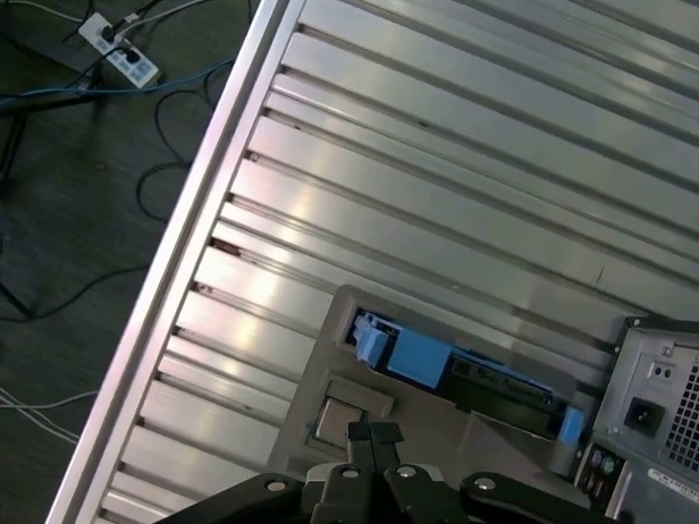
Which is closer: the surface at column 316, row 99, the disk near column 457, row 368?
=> Should be the disk near column 457, row 368.
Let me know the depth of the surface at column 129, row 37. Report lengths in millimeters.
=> Estimated at 1224 mm.
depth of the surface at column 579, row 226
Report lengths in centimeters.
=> It's 39.2 cm away.
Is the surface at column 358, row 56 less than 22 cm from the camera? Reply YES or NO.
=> NO
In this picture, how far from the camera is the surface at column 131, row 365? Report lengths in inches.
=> Its depth is about 14.5 in.
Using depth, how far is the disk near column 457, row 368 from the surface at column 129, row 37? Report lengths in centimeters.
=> It comes to 137.1 cm.
